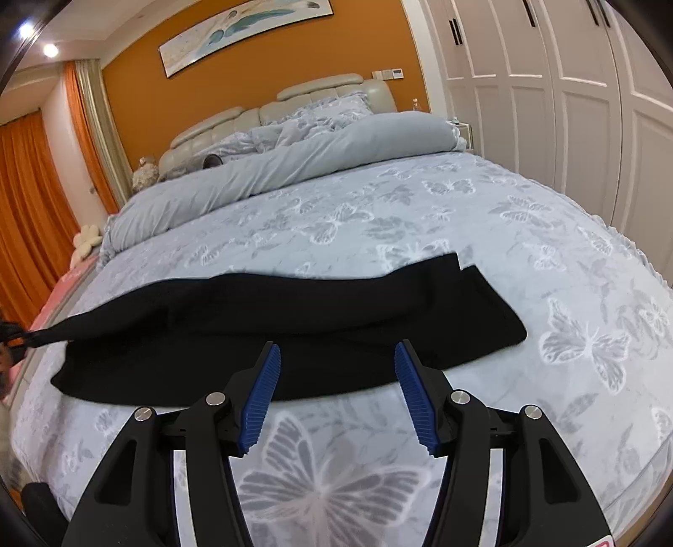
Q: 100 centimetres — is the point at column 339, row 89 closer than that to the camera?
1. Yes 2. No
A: 2
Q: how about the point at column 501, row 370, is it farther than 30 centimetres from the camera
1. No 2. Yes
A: 1
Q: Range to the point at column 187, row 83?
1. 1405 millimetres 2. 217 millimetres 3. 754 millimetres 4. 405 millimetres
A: 1
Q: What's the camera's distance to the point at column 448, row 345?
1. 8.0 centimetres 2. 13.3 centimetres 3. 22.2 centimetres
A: 3
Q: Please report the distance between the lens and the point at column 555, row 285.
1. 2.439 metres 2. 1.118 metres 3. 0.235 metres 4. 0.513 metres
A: 3
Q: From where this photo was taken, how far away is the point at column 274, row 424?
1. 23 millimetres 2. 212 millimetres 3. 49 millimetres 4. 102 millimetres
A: 2
